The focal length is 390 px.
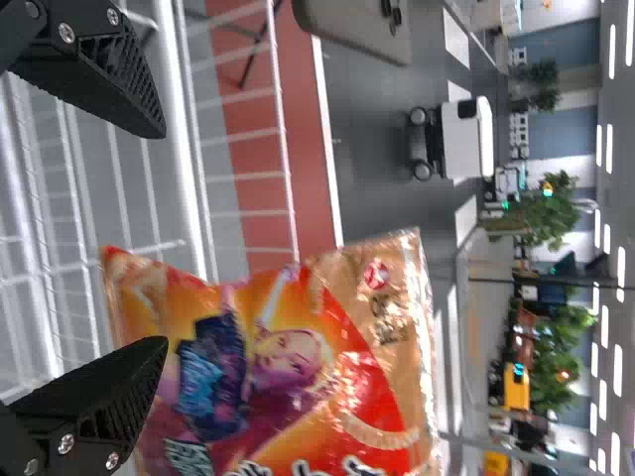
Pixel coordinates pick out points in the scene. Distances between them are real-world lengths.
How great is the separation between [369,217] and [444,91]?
9.439 feet

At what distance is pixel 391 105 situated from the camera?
3.431 metres

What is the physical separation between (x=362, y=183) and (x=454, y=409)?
418.4 centimetres

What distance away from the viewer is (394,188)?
3491mm

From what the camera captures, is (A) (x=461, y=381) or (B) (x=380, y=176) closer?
(B) (x=380, y=176)

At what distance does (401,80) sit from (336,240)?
1924mm

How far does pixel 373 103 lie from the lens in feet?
10.148

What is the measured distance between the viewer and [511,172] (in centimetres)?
715.7

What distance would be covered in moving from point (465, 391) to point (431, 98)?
4.318m

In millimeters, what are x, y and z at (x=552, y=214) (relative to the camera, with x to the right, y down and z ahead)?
(3995, -366, 6740)

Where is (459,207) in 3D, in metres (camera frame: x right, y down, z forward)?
(2.028, -0.412, 5.745)

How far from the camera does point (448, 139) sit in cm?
361.3

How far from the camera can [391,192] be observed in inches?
134.68

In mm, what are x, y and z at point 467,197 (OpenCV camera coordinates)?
(2318, -604, 6204)

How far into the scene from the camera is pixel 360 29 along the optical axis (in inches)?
40.82

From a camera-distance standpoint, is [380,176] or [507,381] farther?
[507,381]

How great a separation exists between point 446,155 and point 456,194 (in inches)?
80.80

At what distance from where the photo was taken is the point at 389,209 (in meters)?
3.402

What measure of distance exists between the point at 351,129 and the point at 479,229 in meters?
4.884

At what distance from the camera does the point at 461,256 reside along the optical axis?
5.626 meters
